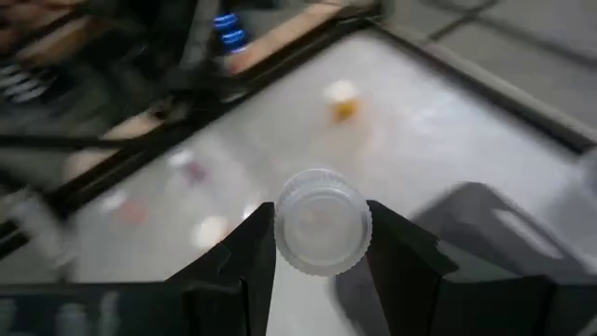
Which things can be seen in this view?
There are black gripper fingers, a round whitish cap, a pale table, a dark grey flat object, a small orange and white item, and a dark frame.
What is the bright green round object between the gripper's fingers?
The round object between the fingers is whitish, not bright green.
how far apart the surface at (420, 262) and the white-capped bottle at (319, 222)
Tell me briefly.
It comes to 1.2in.
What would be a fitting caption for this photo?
A black gripper holds a round, white-capped object above a blurry white work surface.
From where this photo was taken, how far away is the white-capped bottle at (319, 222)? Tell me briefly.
I'd say 3.6in.
